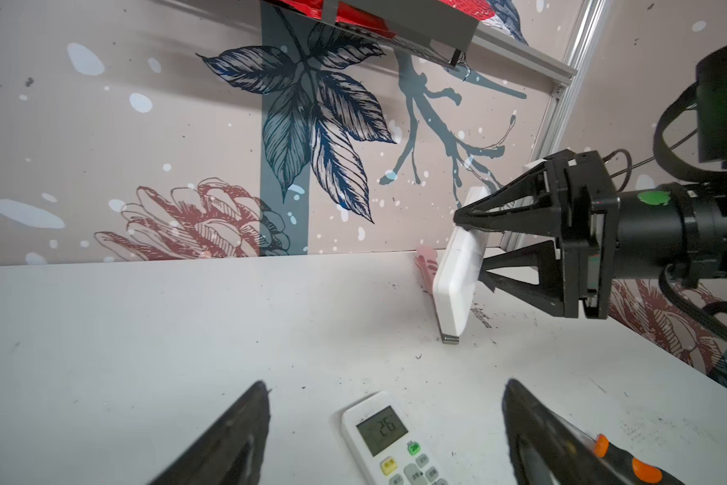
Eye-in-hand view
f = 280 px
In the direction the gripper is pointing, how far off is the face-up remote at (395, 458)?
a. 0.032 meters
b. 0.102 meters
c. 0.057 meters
c
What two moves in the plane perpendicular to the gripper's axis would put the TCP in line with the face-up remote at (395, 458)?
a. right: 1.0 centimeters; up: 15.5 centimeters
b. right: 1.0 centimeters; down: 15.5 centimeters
b
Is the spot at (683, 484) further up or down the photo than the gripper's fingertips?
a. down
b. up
a
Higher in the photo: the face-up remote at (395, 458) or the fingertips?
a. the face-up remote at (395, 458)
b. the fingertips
b
